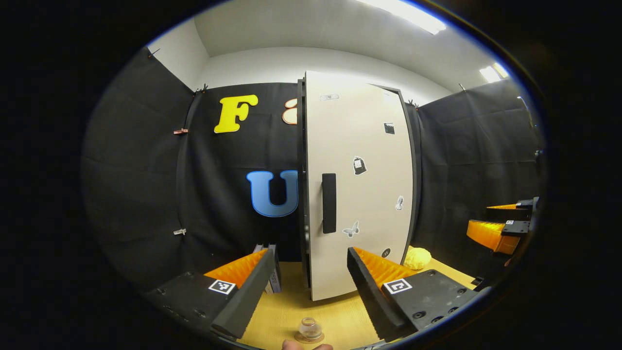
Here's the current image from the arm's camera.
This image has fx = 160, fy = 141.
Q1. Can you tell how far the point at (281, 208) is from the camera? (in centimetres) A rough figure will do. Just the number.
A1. 87

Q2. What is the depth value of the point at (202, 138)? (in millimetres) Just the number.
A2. 798

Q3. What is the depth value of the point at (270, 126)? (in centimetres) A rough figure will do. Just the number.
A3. 90

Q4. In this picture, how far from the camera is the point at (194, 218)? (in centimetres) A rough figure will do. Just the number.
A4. 76

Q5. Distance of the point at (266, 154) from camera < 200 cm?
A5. Yes

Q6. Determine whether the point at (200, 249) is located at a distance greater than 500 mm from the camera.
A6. Yes

